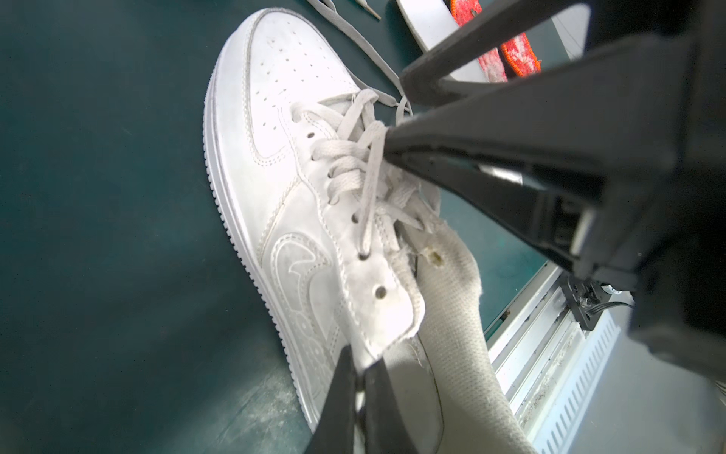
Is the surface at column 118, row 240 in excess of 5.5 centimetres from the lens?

yes

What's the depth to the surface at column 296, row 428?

approx. 15.3 centimetres

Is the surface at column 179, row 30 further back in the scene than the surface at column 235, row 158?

yes

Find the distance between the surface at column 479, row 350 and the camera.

approx. 9.6 centimetres

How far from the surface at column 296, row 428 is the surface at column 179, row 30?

approx. 24.9 centimetres

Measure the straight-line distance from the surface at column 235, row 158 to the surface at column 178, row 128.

approx. 6.5 centimetres

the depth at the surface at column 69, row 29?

approx. 14.0 centimetres

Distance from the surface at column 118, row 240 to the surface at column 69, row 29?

approx. 11.5 centimetres

